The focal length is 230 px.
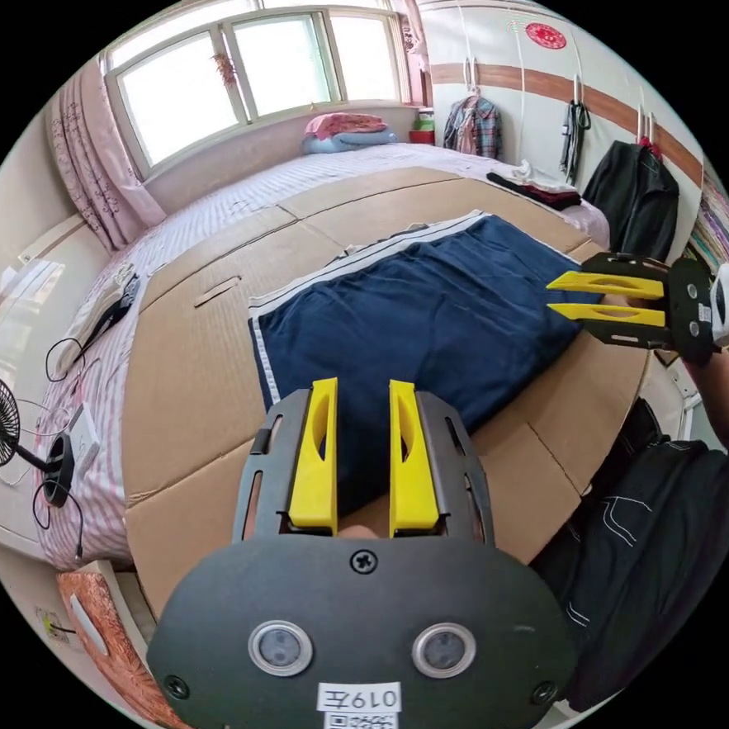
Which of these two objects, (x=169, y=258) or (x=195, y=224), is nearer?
(x=169, y=258)

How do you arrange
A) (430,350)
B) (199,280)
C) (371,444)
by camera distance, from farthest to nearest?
(199,280)
(430,350)
(371,444)

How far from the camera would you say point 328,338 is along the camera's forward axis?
321mm

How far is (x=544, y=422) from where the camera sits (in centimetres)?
25.9

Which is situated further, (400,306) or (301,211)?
(301,211)

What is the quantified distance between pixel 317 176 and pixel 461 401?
1564 millimetres

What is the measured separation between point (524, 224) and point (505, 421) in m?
0.674

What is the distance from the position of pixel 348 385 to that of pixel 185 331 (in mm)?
432

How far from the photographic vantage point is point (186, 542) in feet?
0.660

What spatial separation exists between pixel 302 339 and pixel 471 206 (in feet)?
2.369

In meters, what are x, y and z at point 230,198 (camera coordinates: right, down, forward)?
(-0.949, -1.222, 1.271)

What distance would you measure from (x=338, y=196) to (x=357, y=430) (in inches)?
34.87

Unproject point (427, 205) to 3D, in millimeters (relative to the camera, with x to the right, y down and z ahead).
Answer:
(202, -514, 637)

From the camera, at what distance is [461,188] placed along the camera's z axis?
0.745 meters

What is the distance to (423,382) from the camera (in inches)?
10.67

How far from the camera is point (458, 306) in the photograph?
340 millimetres

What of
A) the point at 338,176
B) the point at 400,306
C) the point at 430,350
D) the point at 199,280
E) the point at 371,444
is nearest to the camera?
the point at 371,444

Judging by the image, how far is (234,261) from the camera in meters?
0.573

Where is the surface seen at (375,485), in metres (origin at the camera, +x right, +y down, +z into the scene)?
(0.012, 0.128, 0.226)

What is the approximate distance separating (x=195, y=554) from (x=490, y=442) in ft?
1.390

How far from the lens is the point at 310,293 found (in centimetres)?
37.5

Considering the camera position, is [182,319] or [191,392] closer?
[191,392]

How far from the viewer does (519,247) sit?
42.5 centimetres
